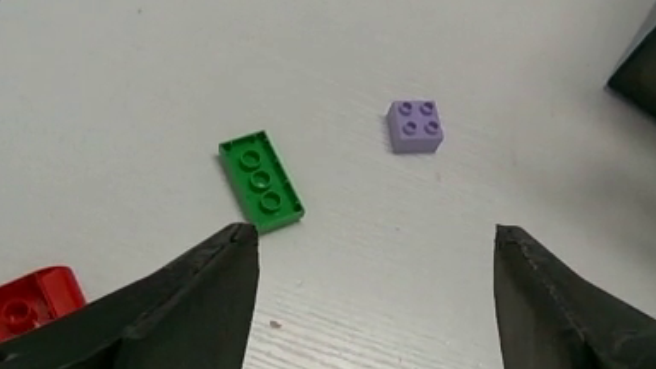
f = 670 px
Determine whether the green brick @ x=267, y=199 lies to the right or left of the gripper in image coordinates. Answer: left
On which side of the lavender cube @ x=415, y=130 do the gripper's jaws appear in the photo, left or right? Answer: left
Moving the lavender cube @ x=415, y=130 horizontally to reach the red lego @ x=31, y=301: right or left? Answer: left
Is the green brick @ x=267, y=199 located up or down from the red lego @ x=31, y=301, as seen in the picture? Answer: up
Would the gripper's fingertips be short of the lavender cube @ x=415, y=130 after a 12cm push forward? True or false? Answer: true
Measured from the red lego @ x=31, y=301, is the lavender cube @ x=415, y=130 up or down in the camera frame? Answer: up
